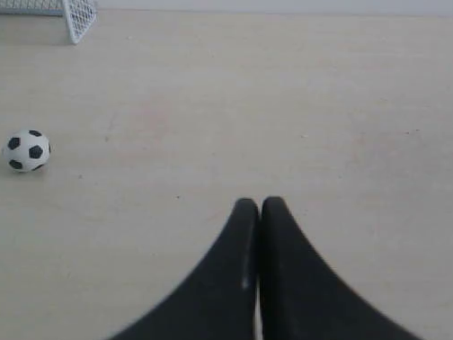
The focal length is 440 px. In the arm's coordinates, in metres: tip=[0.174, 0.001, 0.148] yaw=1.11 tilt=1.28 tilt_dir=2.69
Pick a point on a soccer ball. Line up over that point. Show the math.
Soccer ball: pixel (28, 150)
Spot straight below the gripper: below the picture
Offset right in the picture ~ -0.185 m
Offset up in the picture ~ 0.191 m
Picture right, in the arm's axes = (cos(yaw), sin(yaw)) = (cos(1.11), sin(1.11)) = (0.445, 0.896)
Picture up, in the arm's axes = (-sin(yaw), cos(yaw)) = (-0.896, 0.445)
Move = offset right * picture right + offset up * picture up = -0.185 * (0.445, 0.896) + 0.191 * (-0.896, 0.445) = (-0.253, -0.081) m
Goal = tip + move = (0.174, 0.001) + (-0.253, -0.081) = (-0.079, -0.080) m
Distance to move = sqrt((-0.253)**2 + (-0.081)**2) = 0.266 m
Lined up before moving (within 0.02 m)? 0.266 >= 0.02, so no
